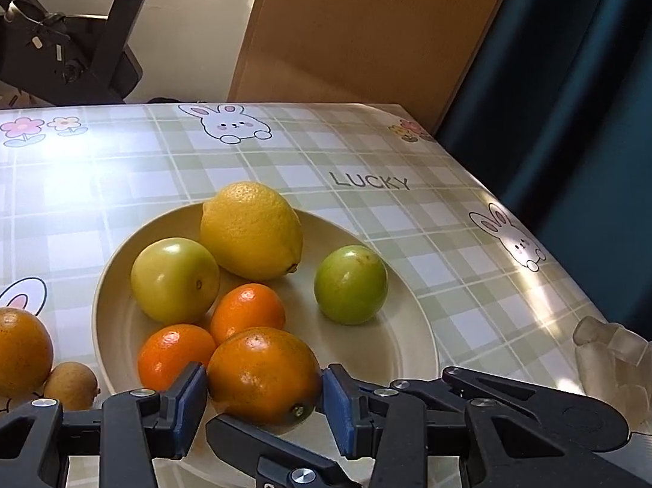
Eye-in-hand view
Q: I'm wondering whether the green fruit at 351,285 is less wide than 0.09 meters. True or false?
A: True.
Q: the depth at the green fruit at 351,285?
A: That's 25.1 centimeters.
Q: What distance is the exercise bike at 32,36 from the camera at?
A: Estimated at 65.6 centimeters.
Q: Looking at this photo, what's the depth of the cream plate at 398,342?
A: 26.9 centimeters.
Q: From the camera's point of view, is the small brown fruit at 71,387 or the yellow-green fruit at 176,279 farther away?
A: It would be the yellow-green fruit.
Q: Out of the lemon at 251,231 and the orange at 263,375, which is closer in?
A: The orange is closest.
